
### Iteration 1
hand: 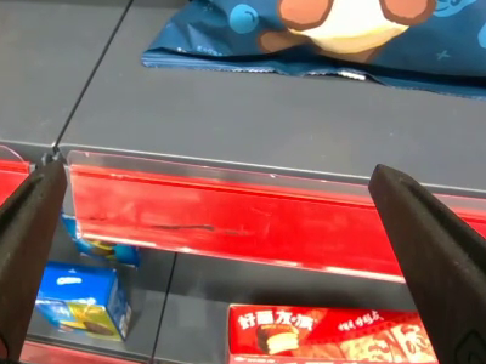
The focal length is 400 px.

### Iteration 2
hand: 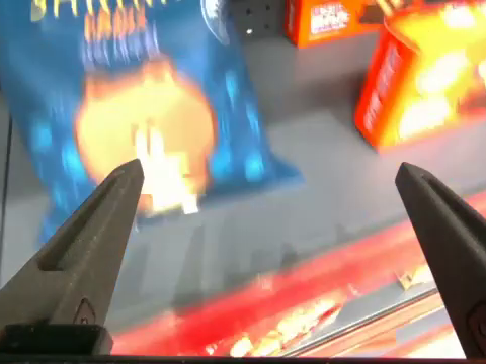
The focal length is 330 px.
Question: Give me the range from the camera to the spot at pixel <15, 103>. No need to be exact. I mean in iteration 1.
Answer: Approx. 202 mm

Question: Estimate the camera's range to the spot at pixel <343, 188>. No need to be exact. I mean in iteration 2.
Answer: Approx. 270 mm

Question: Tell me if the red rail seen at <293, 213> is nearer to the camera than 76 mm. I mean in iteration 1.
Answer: No

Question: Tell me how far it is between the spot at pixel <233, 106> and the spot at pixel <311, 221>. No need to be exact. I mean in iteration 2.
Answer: Approx. 105 mm

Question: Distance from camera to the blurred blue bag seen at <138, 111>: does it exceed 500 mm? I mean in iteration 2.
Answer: No

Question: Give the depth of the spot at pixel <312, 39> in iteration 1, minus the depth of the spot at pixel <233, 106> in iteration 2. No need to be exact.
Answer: -37 mm

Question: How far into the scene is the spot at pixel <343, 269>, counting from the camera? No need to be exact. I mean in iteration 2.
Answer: Approx. 237 mm

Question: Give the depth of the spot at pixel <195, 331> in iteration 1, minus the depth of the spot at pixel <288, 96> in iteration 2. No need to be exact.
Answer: 171 mm

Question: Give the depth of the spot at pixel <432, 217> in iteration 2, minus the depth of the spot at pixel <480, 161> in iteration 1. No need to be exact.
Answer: -94 mm

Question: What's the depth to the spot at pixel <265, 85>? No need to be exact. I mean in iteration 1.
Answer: Approx. 214 mm

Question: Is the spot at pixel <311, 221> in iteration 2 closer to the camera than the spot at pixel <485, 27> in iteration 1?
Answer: No

